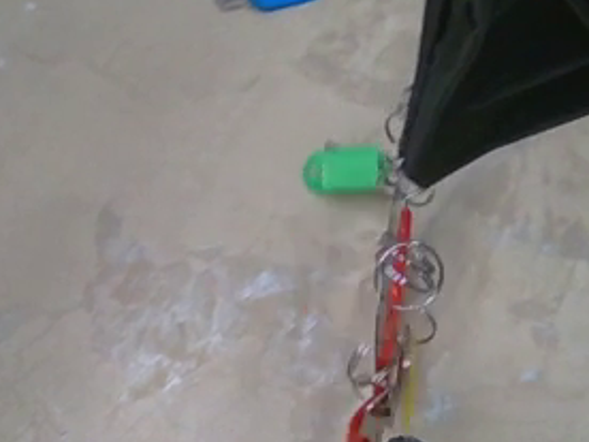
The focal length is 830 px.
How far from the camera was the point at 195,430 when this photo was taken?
36.9 cm

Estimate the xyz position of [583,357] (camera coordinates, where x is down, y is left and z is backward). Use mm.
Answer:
(65, -135, -406)

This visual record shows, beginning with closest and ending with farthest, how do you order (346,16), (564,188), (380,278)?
(380,278) < (564,188) < (346,16)

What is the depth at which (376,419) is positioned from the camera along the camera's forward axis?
0.373 metres

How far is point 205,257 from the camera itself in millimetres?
430

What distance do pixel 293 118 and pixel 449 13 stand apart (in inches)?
9.05

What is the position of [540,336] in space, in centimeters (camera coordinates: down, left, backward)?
(5.6, -11.7, -41.2)

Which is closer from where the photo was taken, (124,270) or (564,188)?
(124,270)

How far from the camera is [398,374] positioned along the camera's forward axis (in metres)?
0.389

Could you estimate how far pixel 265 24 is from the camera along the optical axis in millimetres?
544

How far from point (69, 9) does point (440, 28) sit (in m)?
0.344

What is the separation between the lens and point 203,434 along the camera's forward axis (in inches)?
14.51

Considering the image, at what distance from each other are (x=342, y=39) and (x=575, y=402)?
0.263 meters

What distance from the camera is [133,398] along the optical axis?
1.237ft

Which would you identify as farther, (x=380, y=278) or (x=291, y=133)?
(x=291, y=133)

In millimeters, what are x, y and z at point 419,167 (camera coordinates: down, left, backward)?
(-18, -43, -302)

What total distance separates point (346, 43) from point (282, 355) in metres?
0.224

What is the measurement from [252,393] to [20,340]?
118 millimetres

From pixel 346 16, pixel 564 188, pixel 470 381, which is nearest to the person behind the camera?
pixel 470 381

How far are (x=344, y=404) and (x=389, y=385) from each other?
0.87 inches

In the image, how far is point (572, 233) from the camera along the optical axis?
452mm

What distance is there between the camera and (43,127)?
0.482 m

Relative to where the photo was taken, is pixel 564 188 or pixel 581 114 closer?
pixel 581 114
